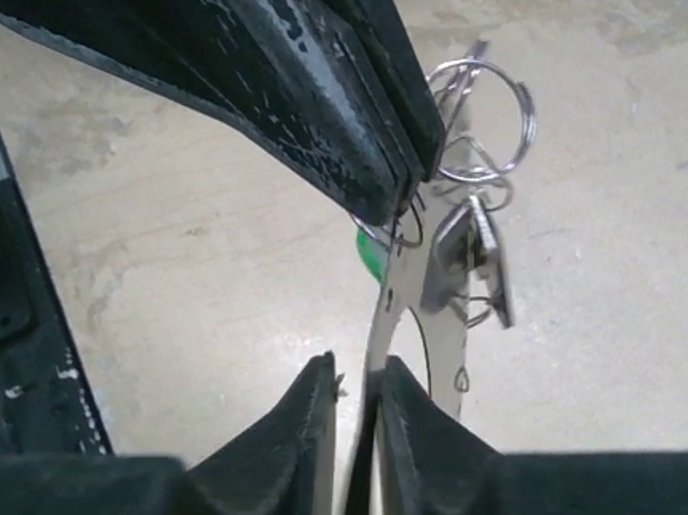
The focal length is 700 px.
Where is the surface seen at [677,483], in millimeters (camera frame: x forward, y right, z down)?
(33, 16, 11)

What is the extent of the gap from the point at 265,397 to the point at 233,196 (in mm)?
139

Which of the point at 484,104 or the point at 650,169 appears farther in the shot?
the point at 484,104

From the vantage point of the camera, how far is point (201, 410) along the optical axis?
0.379 m

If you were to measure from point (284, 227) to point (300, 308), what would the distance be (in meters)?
0.058

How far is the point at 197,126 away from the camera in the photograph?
490 millimetres

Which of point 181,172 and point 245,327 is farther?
point 181,172

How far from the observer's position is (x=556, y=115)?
0.449 m

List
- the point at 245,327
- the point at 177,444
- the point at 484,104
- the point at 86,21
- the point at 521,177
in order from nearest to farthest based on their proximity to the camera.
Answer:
the point at 86,21, the point at 177,444, the point at 245,327, the point at 521,177, the point at 484,104

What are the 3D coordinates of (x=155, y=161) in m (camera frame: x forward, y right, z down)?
(0.478, -0.129, -0.066)

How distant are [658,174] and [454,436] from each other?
37.2 cm

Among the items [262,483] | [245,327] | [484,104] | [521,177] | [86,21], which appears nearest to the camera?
[262,483]

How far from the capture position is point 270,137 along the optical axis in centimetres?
10.1

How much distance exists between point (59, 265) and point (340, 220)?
0.181 m

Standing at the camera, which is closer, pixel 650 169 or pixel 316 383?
pixel 316 383

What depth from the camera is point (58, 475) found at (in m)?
0.035

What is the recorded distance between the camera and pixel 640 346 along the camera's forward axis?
36.1cm

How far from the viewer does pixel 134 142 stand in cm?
49.0

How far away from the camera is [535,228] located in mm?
407

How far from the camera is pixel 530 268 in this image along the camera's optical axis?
0.394 m

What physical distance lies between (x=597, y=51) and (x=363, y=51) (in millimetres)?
443

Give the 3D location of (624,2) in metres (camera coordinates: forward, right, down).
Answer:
(0.496, 0.207, -0.188)

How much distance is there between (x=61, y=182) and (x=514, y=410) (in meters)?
0.335
